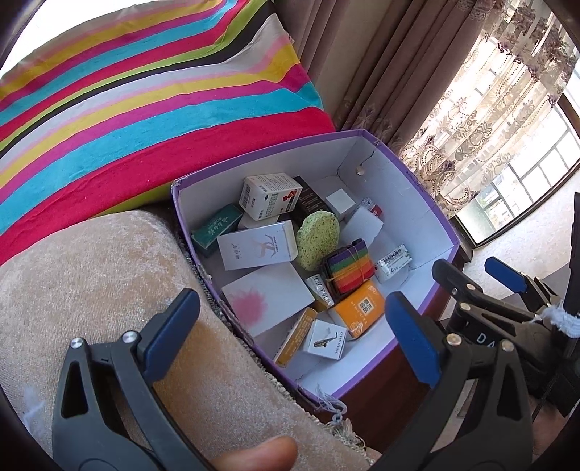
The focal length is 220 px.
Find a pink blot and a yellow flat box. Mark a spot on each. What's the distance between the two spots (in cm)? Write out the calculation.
Pink blot: at (248, 308), depth ~ 23.1 cm
Yellow flat box: at (295, 337), depth ~ 23.2 cm
Difference in the image plane ~ 6.4 cm
Depth difference = 23.2 - 23.1 = 0.1 cm
Straight-line distance = sqrt(difference in the image plane**2 + depth difference**2) = sqrt(6.4**2 + 0.1**2) = 6.4 cm
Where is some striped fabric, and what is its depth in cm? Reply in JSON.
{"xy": [145, 109], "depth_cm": 23.8}
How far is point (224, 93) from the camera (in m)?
0.298
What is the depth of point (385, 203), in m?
0.370
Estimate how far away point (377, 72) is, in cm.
70.3
